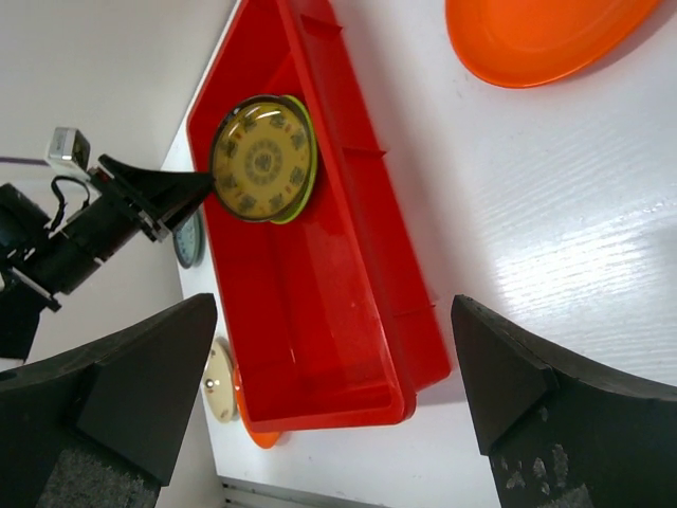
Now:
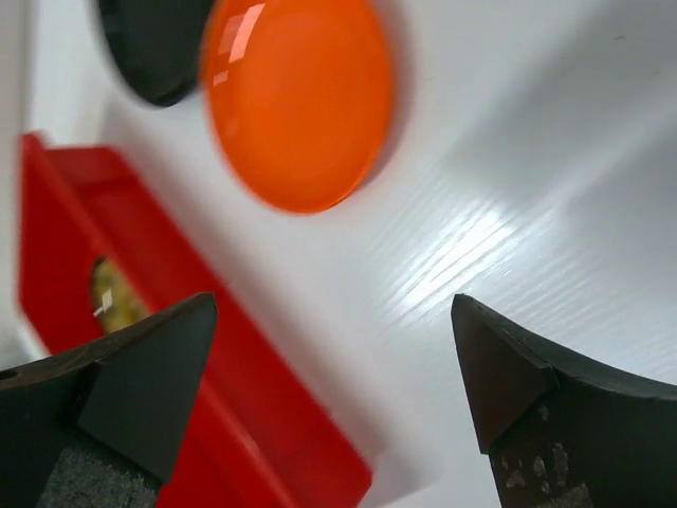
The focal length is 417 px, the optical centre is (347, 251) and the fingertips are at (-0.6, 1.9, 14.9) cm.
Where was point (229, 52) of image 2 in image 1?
out of view
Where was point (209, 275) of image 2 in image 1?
[373, 139]
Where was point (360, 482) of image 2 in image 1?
[439, 369]
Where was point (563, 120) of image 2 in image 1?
out of view
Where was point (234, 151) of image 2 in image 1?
[454, 16]
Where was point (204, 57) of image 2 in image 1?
out of view
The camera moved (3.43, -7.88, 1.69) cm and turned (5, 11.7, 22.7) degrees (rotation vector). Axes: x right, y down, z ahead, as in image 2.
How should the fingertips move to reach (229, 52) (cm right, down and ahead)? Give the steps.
Match in image 1: out of view, so can't triangulate
Depth by eye ≈ 27.9 cm
Right of the camera = (x - centre x) · depth / focal length = (229 - 347) · 27.9 / 417 = -7.9 cm
Down from the camera = (y - centre y) · depth / focal length = (52 - 251) · 27.9 / 417 = -13.3 cm
From the fingertips = (right, down, depth) - fingertips = (-7.9, -13.3, 27.9) - (-0.6, 1.9, 14.9) = (-7.3, -15.2, 13.0) cm
Between the fingers? no
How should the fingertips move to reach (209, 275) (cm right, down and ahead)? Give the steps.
Match in image 1: (373, 139)
Lens distortion: small
Without the rotation = (373, 139) rotated by (-5, -11.7, -22.7) degrees = (252, 190)
Shift in y = 190 - 275 = -85 px
Pixels from centre = 190 - 251 = -61 px
Depth = (focal length · move down - pixels from centre · move ahead) / shift = (417 · (-7.88) - (-61) · 1.69) / (-85) = (-3285.96 - (-103.09)) / (-85) = -3182.87 / (-85) = 37.4 cm
Right of the camera = (x - centre x) · depth / focal length = (209 - 347) · 37.4 / 417 = -12.4 cm
Down from the camera = (y - centre y) · depth / focal length = (275 - 251) · 37.4 / 417 = 2.2 cm
From the fingertips = (right, down, depth) - fingertips = (-12.4, 2.2, 37.4) - (-0.6, 1.9, 14.9) = (-11.8, 0.3, 22.5) cm
Between the fingers? no
